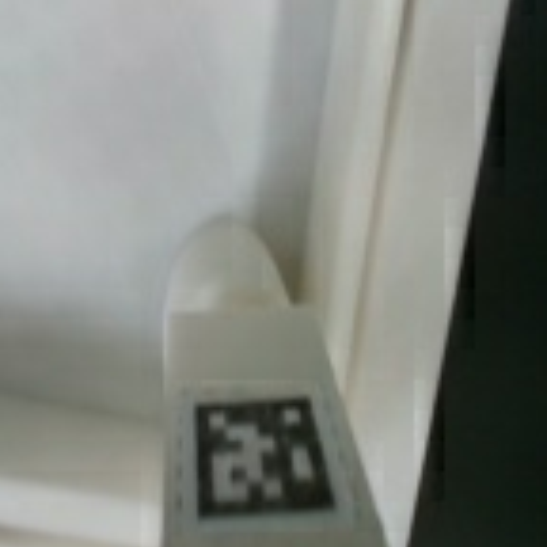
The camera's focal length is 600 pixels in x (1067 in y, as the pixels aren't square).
Depth to the spot at (104, 514), please.
The distance from the camera to the spot at (104, 514) is 131 mm.
what is distance of the leg at (271, 465) to the camera
The scene depth at the leg at (271, 465) is 88 mm.
What's the distance from my viewpoint to the spot at (529, 256)?
In camera coordinates, the spot at (529, 256) has a depth of 175 mm.
How far apart, point to point, are the spot at (305, 191) and the leg at (271, 465)?
A string stretched from the spot at (305, 191) to the leg at (271, 465) would measure 74 mm.
Depth estimate for the spot at (222, 123), please.
In this image, the depth of the spot at (222, 123) is roughly 149 mm.
How far back from the lens is the spot at (43, 374)?
From the lens, the spot at (43, 374) is about 149 mm away.
